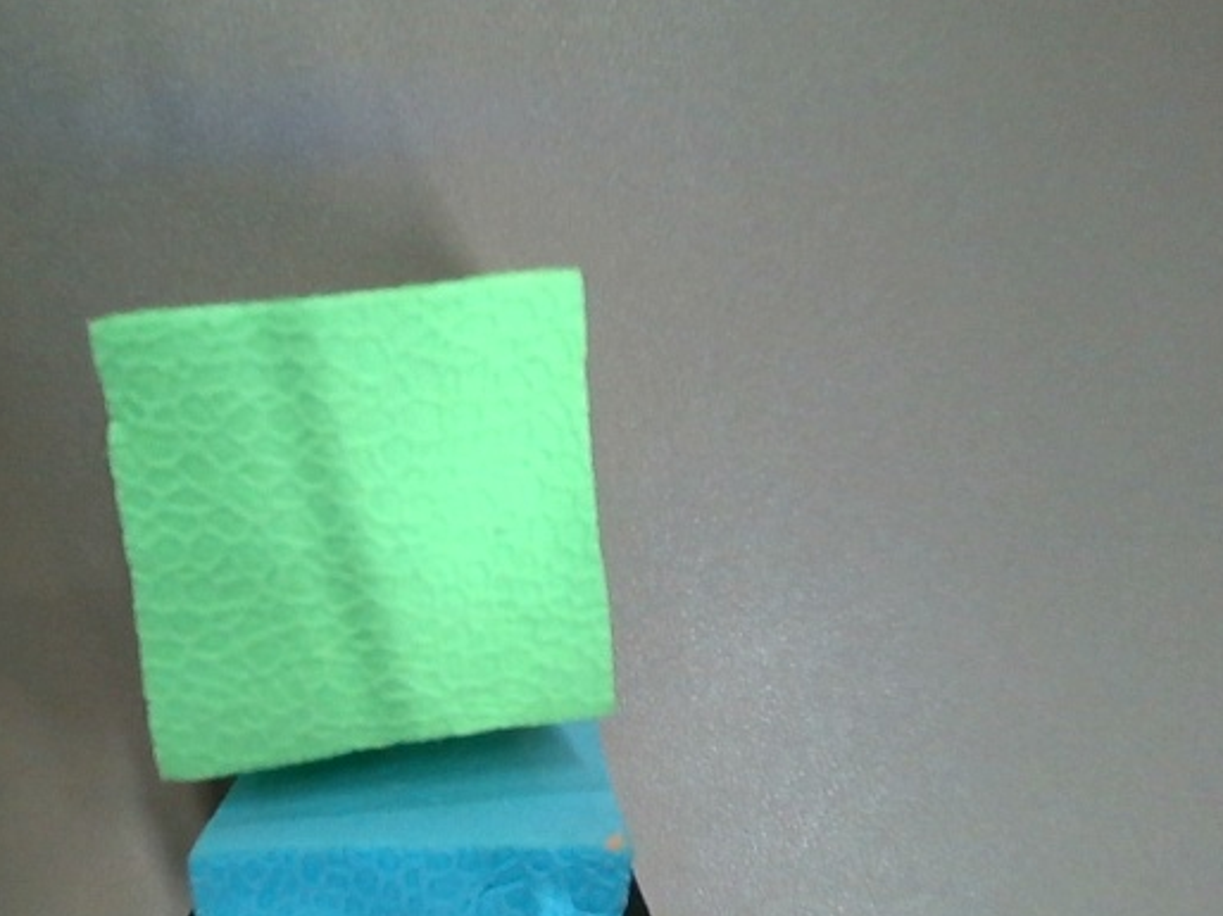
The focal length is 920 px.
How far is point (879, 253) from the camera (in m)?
0.178
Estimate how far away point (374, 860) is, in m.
0.114
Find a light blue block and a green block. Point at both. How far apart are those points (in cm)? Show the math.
Light blue block: pixel (408, 907), depth ≈ 11.5 cm
Green block: pixel (355, 496), depth ≈ 11.8 cm
Gap in the image plane ≈ 5.2 cm
Depth gap = 11.8 - 11.5 = 0.3 cm
Total distance = √(gap in the image plane² + depth gap²) = √(5.2² + 0.3²) = 5.2 cm
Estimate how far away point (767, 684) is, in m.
0.190
